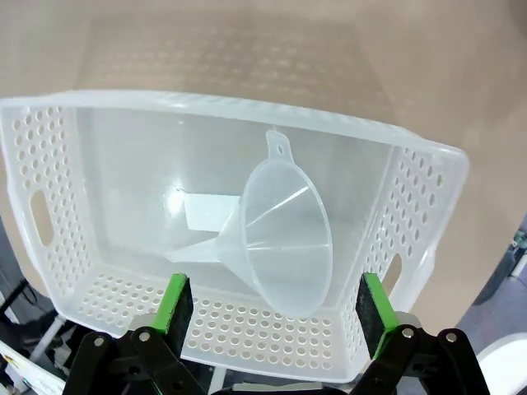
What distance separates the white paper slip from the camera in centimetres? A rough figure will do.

Somewhere near 24 cm.

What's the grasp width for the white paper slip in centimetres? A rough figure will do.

Probably around 4 cm.

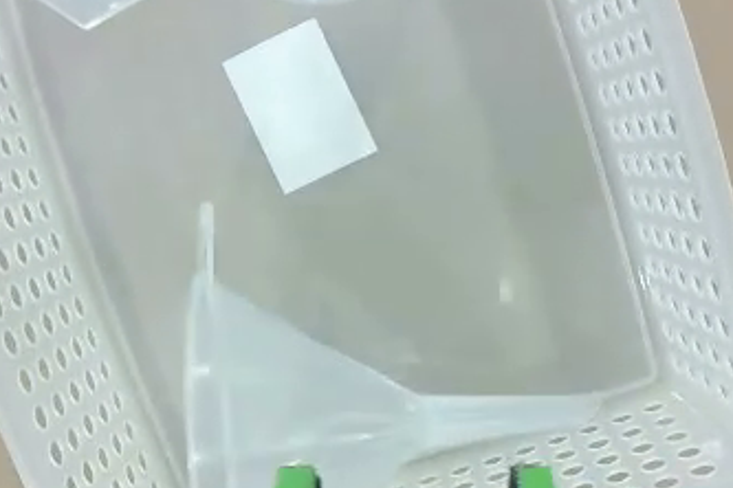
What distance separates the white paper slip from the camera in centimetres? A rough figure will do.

Somewhere near 27 cm.

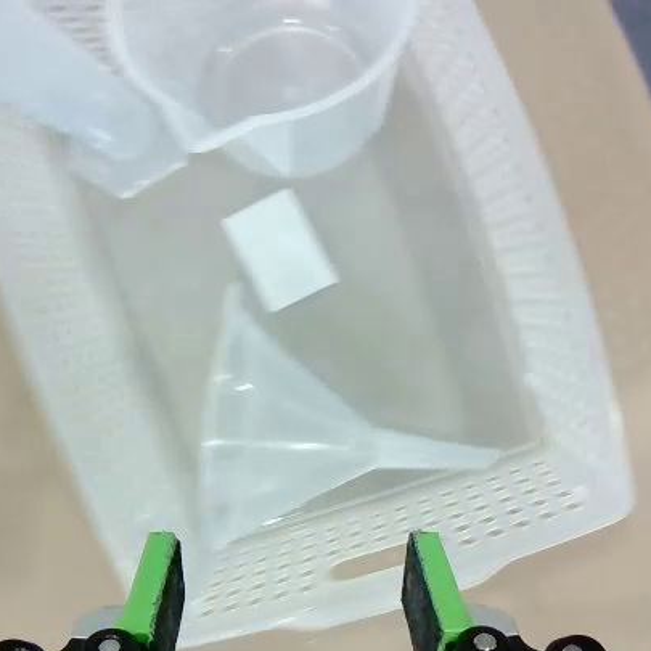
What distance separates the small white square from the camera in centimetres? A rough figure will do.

Somewhere near 27 cm.

